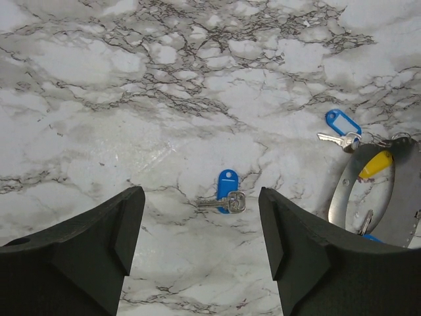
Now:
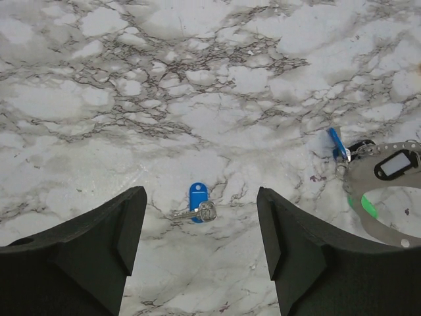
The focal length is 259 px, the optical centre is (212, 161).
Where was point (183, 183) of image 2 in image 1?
[213, 168]
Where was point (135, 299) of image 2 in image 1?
[150, 283]
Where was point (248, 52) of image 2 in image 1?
[304, 22]
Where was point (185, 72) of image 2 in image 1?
[228, 42]
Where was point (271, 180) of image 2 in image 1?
[310, 176]
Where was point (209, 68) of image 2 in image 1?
[256, 39]
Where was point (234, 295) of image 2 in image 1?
[254, 294]
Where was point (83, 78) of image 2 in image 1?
[114, 39]
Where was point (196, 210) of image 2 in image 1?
[224, 199]
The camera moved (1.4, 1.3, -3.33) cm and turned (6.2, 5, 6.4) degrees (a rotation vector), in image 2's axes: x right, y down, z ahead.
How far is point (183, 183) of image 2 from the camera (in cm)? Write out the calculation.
Same point in image 1: (213, 168)
Lens distortion: small
Without the rotation = (213, 168) rotated by (-6.2, -5, -6.4) degrees = (193, 197)
Parallax in y = 197 - 183 = 14 px
Pixels from centre = 197 - 161 = 36 px
Depth = (focal length * move down - pixels from centre * move ahead) / parallax = (259 * 1.3 - 36 * (-3.33)) / 14 = (336.7 - (-119.88)) / 14 = 456.58 / 14 = 32.6 cm
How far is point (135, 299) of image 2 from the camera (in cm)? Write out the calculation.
Same point in image 1: (150, 283)
Lens distortion: small
Without the rotation = (150, 283) rotated by (-6.2, -5, -6.4) degrees = (138, 331)
Parallax in y = 331 - 299 = 32 px
Pixels from centre = 331 - 161 = 170 px
Depth = (focal length * move down - pixels from centre * move ahead) / parallax = (259 * 1.3 - 170 * (-3.33)) / 32 = (336.7 - (-566.1)) / 32 = 902.8 / 32 = 28.2 cm
